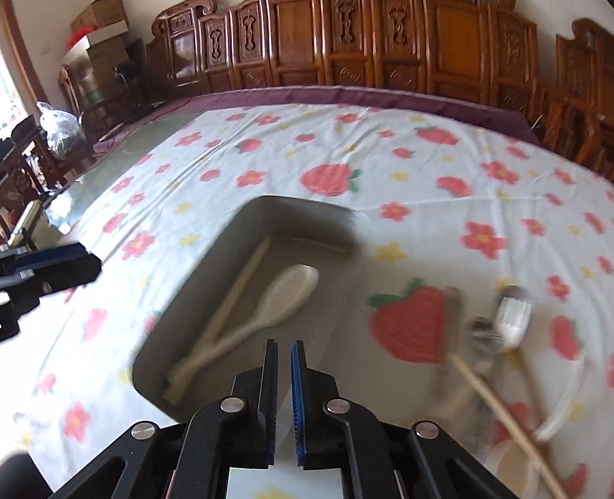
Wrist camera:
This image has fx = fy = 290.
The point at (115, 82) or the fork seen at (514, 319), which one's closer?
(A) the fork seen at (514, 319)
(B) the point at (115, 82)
(A) the fork seen at (514, 319)

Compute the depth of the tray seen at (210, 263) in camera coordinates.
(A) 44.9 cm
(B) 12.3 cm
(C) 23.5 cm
(C) 23.5 cm

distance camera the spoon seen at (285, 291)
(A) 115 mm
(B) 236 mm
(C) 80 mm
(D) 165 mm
(B) 236 mm

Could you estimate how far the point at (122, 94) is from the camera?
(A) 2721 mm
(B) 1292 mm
(B) 1292 mm

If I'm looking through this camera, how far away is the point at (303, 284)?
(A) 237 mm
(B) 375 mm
(A) 237 mm

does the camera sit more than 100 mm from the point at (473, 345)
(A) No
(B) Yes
(B) Yes

